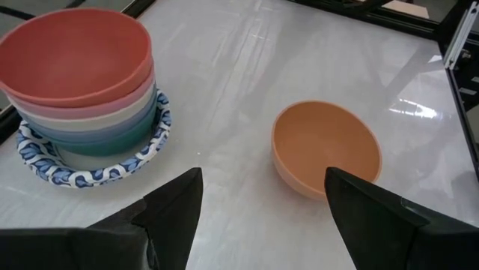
The orange bowl seen at (x=325, y=146): left or right of the hand?
Answer:
right
The red bowl seen at (x=75, y=55): left or right of the hand?
Answer:
left
How far ahead of the fingertips, in the direction they point, is the orange bowl seen at (x=325, y=146)? Answer in cm.
Answer:
27.2
